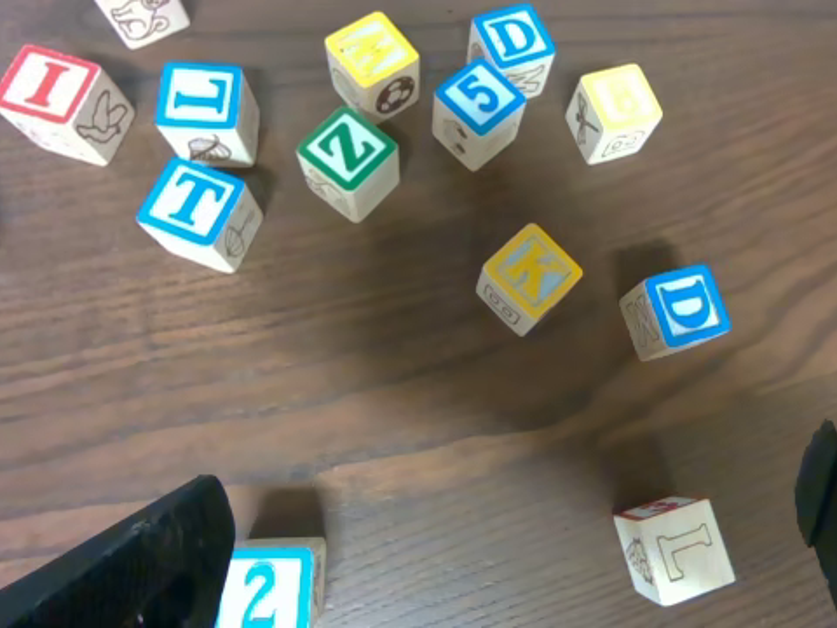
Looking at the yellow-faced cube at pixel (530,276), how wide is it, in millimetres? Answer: 37
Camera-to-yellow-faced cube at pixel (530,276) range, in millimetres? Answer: 225
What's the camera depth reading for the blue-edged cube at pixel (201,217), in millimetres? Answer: 210
